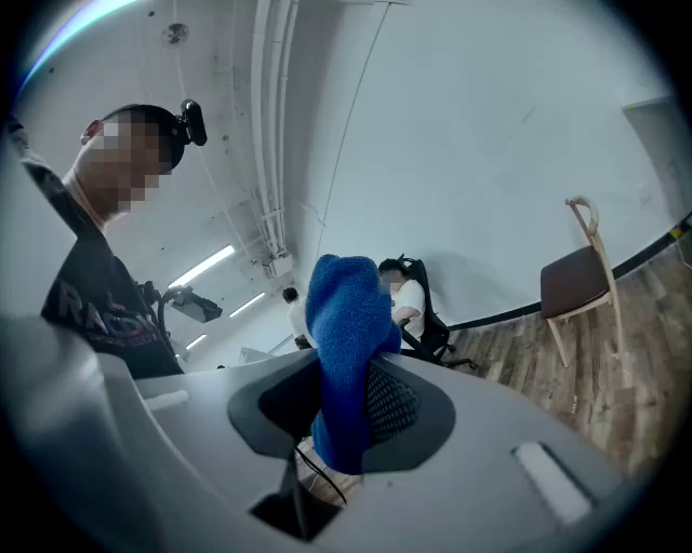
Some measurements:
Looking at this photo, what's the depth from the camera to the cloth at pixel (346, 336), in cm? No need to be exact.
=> 9 cm.
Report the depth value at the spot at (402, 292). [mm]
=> 1160 mm.
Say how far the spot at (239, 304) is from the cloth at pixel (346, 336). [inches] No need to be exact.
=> 227 in.
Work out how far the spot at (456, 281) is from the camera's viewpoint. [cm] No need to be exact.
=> 125 cm.
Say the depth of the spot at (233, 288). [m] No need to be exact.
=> 4.01 m.
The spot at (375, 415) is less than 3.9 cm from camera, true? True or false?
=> False.
